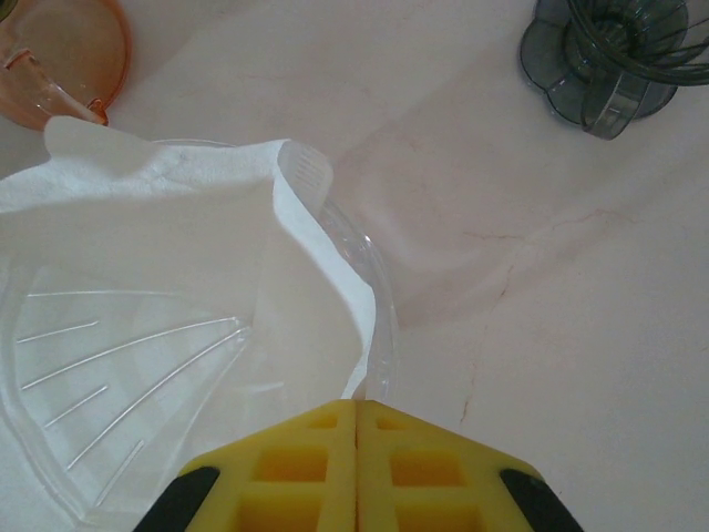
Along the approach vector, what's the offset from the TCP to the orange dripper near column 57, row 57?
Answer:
About 24.0 centimeters along the axis.
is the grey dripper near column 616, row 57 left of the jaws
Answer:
No
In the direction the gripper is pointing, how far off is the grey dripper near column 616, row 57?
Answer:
Around 13.6 centimeters forward.
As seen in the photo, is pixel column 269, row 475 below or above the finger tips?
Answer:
Pixel column 269, row 475 appears below the finger tips in the photo.
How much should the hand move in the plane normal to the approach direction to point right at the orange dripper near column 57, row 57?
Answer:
Move the gripper 19.6 centimeters left and 6.8 centimeters up.
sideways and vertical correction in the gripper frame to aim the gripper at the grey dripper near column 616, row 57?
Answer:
To line the gripper up with the grey dripper near column 616, row 57 in its own frame, it should move 10.9 centimeters right and 6.9 centimeters up.
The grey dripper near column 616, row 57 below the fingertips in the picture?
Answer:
No.
